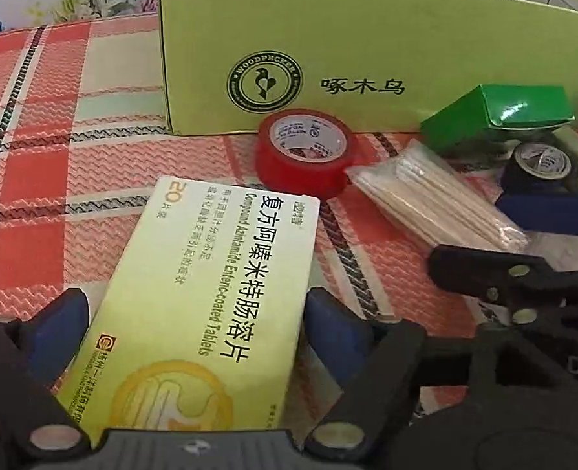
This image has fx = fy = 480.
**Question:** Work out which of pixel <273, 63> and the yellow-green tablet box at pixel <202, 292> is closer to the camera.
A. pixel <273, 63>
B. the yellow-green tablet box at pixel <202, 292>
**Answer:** B.

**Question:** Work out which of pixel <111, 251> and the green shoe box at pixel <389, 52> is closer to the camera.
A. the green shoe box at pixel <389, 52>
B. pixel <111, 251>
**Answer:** B.

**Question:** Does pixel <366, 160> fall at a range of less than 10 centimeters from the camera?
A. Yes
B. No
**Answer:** B.

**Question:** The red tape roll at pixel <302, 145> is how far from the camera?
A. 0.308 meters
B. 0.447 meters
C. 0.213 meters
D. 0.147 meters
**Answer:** C.

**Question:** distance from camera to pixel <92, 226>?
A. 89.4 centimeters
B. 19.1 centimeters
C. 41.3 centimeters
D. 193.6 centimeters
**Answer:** B.

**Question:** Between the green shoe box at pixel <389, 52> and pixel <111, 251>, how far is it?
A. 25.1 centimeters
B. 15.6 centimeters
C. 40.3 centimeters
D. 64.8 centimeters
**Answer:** B.

